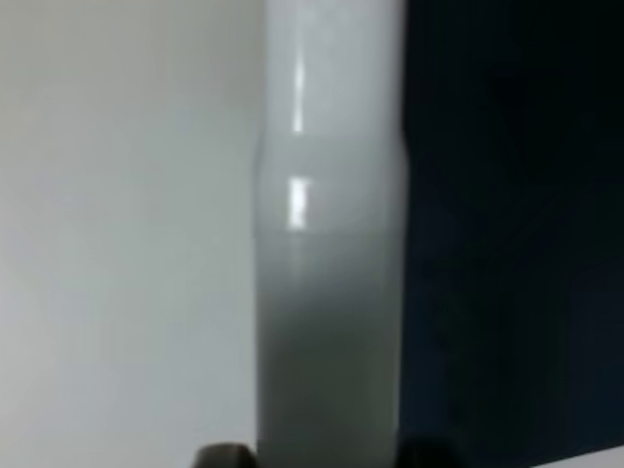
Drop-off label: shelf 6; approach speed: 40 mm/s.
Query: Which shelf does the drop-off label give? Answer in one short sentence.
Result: The drop-off label gives shelf 6.
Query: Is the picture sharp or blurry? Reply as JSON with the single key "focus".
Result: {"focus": "blurry"}
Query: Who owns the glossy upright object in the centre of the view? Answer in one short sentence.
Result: I can't tell who owns it from a photo.
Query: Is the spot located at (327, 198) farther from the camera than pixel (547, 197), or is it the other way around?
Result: pixel (547, 197)
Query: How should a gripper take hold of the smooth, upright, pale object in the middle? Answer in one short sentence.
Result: Close the jaws evenly on its two sides with a gentle but firm grip, since its smooth surface could slip.
